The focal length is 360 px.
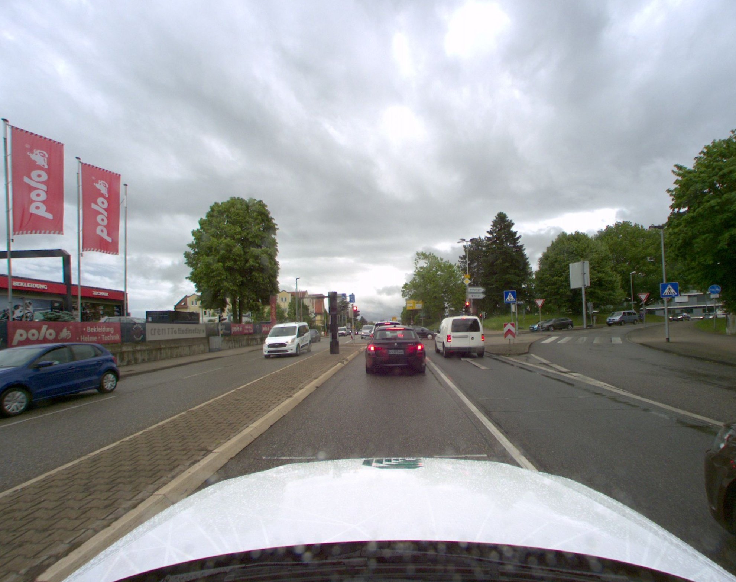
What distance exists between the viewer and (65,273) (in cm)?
3453

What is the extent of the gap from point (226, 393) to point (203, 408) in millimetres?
1321

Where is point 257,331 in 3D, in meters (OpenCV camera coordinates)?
(-10.70, 4.01, 35.87)

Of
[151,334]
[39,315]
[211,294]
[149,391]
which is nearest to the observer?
[149,391]

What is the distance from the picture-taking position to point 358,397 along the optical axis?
24.5 ft

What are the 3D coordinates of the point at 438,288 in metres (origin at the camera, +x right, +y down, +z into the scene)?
(11.43, -0.25, 57.02)

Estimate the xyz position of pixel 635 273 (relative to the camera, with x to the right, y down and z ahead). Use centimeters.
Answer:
(5188, -326, 6718)

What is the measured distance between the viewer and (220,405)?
6.38m

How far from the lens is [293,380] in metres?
9.26

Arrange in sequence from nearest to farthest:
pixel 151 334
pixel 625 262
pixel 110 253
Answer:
pixel 110 253 → pixel 151 334 → pixel 625 262

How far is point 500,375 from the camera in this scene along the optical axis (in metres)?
9.83

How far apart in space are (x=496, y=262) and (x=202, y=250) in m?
45.2

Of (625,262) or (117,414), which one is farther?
(625,262)

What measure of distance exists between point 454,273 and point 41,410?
58203 mm

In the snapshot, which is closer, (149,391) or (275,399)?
(275,399)

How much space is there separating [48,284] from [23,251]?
207 inches

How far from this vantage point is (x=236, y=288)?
41.9m

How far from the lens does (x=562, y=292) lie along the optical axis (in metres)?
54.2

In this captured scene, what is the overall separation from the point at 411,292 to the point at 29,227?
53264mm

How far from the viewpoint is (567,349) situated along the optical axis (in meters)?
17.3

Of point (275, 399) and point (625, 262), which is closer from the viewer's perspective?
point (275, 399)

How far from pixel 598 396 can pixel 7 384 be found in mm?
12045

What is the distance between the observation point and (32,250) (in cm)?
3469
